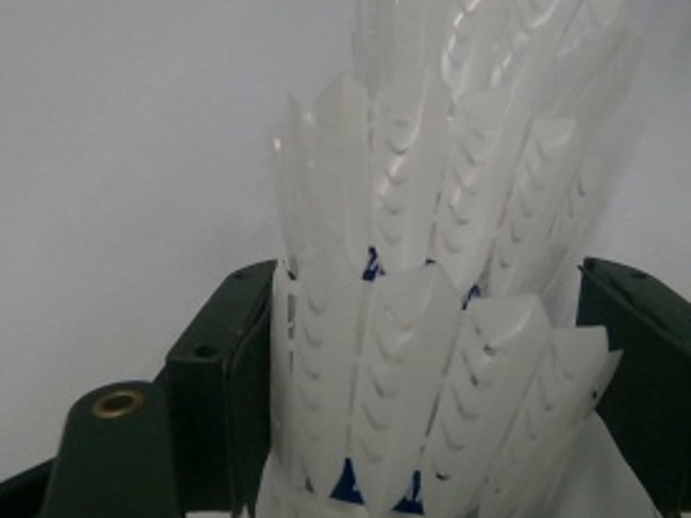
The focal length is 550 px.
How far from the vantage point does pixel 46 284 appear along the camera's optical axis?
0.145m

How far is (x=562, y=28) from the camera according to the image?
106 mm

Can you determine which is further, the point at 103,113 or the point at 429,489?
the point at 103,113

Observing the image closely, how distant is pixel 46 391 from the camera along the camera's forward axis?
0.129m

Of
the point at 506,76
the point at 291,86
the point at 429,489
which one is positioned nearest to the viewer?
the point at 429,489

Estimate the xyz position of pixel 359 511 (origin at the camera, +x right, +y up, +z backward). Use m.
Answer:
(0.002, -0.035, -0.074)

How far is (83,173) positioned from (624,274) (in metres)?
0.146

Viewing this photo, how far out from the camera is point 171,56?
0.185m

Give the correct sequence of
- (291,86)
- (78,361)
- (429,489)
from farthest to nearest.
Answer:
1. (291,86)
2. (78,361)
3. (429,489)

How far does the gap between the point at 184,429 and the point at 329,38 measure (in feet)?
0.472

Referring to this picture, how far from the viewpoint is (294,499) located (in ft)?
0.258

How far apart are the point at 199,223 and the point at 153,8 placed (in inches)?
3.91

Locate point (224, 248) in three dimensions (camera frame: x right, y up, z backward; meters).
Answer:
(-0.031, 0.003, -0.143)

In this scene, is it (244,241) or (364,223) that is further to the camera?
(244,241)

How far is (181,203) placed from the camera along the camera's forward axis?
15.2cm

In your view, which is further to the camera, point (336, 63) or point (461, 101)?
point (336, 63)

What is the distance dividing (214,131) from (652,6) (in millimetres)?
144

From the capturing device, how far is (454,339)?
0.241 feet

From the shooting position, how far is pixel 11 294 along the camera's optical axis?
145mm

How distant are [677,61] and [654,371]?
12.4 cm

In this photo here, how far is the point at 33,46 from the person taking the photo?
197 mm

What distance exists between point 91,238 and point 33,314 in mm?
24

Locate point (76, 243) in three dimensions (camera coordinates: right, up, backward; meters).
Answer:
(-0.072, 0.004, -0.150)
